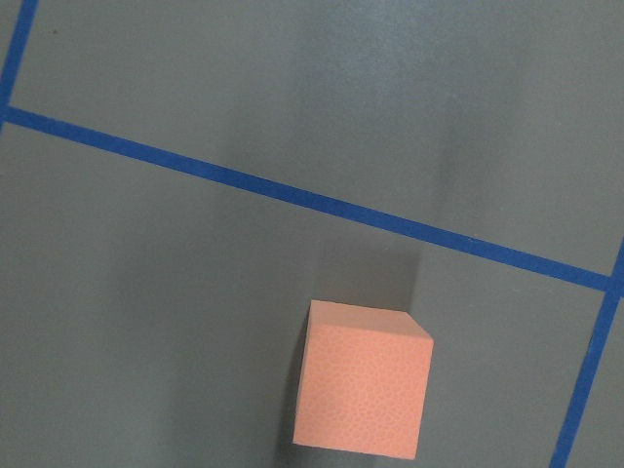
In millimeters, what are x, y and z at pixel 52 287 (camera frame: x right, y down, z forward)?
(-164, 34, 282)

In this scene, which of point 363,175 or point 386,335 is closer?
point 386,335

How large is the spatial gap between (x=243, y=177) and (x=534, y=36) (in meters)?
0.199

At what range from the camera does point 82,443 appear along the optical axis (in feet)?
0.937

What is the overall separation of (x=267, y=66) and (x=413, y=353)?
0.187m

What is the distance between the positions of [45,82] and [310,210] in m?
0.183

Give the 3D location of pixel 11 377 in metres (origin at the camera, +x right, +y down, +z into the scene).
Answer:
(-0.191, 0.093, 0.285)

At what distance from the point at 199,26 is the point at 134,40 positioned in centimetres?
4.1

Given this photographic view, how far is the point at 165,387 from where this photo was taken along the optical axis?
11.18 inches

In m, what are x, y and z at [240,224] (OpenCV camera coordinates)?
(-0.045, -0.005, 0.280)

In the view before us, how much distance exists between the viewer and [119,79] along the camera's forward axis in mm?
278

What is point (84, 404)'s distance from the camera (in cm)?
28.5

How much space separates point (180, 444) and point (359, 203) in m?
0.190

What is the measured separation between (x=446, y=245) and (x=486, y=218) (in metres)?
0.029

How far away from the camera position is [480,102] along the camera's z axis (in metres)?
0.276

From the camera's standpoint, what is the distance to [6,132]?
0.917 feet

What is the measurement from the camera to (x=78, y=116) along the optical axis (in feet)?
0.915

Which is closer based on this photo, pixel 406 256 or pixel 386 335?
pixel 386 335

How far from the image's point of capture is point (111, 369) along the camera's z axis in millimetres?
284

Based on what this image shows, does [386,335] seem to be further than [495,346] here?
No

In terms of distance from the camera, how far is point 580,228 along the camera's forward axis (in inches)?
10.96
